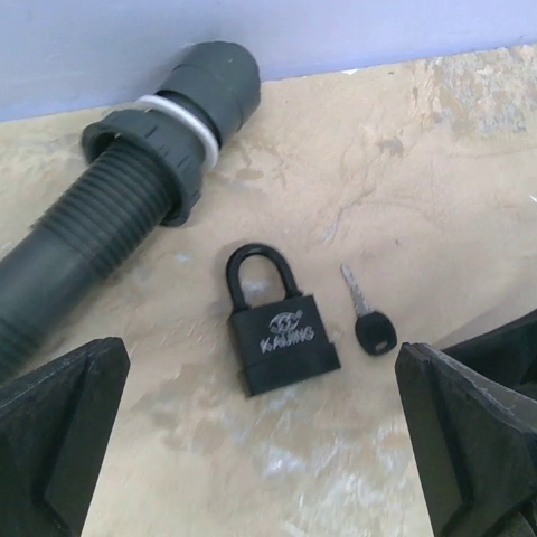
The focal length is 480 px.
fingertip-to-black padlock seen at (283, 346) distance:
12 centimetres
range to the key seen at (375, 332):
31 centimetres
the key seen at (375, 332) left or right of hand:
Right
